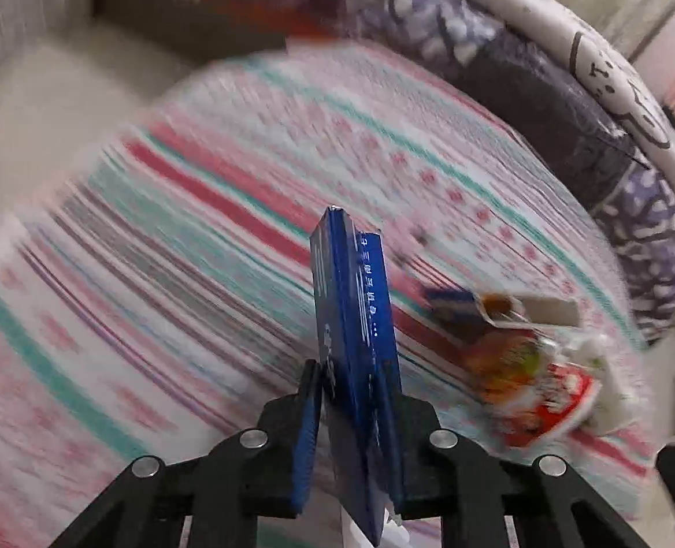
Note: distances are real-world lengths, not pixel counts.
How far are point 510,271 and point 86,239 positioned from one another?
0.33m

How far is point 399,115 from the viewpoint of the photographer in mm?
325

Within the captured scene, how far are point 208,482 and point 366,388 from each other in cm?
5.5

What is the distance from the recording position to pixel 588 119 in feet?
1.17

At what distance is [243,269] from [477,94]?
380mm

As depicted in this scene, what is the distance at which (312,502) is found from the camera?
0.17 m

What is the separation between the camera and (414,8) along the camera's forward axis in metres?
0.38

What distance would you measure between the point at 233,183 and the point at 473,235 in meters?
0.20

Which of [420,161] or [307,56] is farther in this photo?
[307,56]

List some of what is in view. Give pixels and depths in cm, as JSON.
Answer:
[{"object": "blue box", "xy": [356, 341], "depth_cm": 10.6}]

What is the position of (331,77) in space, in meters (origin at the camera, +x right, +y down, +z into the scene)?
(-0.008, -0.204, 0.331)

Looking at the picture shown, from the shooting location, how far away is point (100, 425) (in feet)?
0.50

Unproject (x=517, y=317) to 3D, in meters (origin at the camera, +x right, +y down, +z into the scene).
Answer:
(0.102, 0.024, 0.183)

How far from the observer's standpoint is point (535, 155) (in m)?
0.39

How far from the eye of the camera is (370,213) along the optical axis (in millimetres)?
265

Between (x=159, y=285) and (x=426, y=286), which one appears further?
(x=426, y=286)

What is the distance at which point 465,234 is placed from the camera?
0.920 ft

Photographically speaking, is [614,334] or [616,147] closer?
[614,334]
